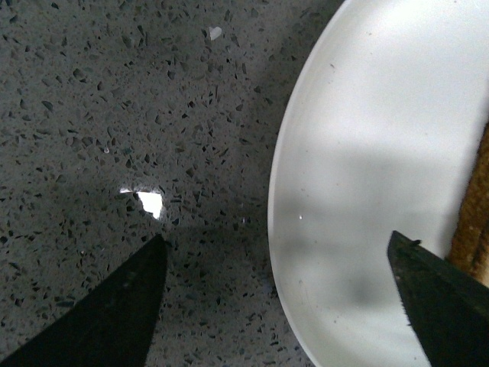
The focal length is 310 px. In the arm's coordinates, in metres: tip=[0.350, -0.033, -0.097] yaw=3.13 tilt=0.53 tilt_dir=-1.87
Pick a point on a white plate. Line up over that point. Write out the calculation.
White plate: at (384, 120)
Spot straight below the gripper: (274, 243)
Error right in the image: about 0.038 m
Error up in the image: about 0.043 m
Image right, in the arm's axes = (cos(yaw), sin(yaw)) = (cos(3.13), sin(3.13)) = (-1.000, 0.012)
Image up, in the arm's axes = (-sin(yaw), cos(yaw)) = (-0.012, -1.000)
Move = error right * image right + error up * image up = 0.038 * (-1.000, 0.012) + 0.043 * (-0.012, -1.000) = (-0.039, -0.043) m
Goal = tip + move = (0.350, -0.033) + (-0.039, -0.043) = (0.311, -0.076) m
Length of the move = sqrt((-0.039)^2 + (-0.043)^2) = 0.058 m
Lined up already (within 0.02 m)? 0.058 >= 0.02, so no
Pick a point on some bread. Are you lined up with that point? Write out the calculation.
Bread: at (469, 251)
Spot straight below the gripper: (274, 243)
Error right in the image: about 0.073 m
Error up in the image: about -0.003 m
Image right, in the arm's axes = (cos(yaw), sin(yaw)) = (cos(3.13), sin(3.13)) = (-1.000, 0.012)
Image up, in the arm's axes = (-sin(yaw), cos(yaw)) = (-0.012, -1.000)
Move = error right * image right + error up * image up = 0.073 * (-1.000, 0.012) + (-0.003) * (-0.012, -1.000) = (-0.073, 0.004) m
Goal = tip + move = (0.350, -0.033) + (-0.073, 0.004) = (0.277, -0.029) m
Length of the move = sqrt((-0.073)^2 + 0.004^2) = 0.073 m
Lined up (within 0.02 m)? 0.073 >= 0.02, so no
